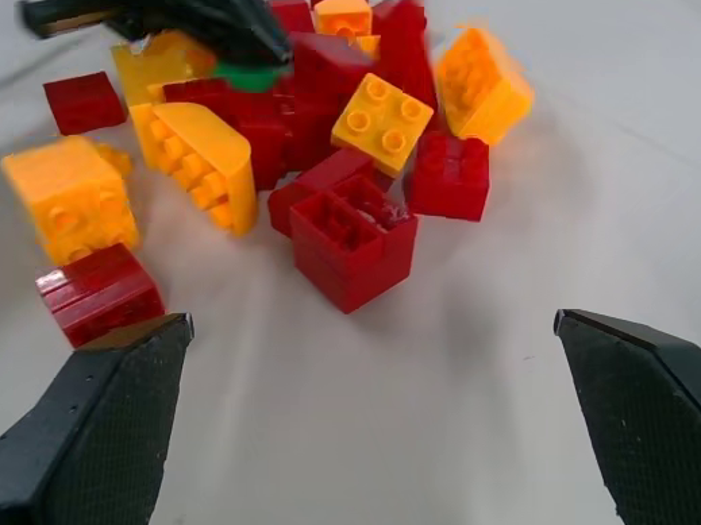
> Taking depth into account, what's the distance between the green block near (x=251, y=74) and the spot at (x=470, y=149), in cm? Roughly is fine. Don't use digits.
nine centimetres
> I'm wondering how far the spot at (x=507, y=155) is from the spot at (x=495, y=394). In cm, please. Roughly is fine. Don't use digits.
thirteen centimetres
> How far does the spot at (x=172, y=143) sit from the spot at (x=251, y=165), in cm? Roughly is fine. Don't use digits.
three centimetres
> what is distance between the spot at (x=432, y=87) and the spot at (x=397, y=3)
In cm, please. Roughly is fine. Don't use digits.
six centimetres
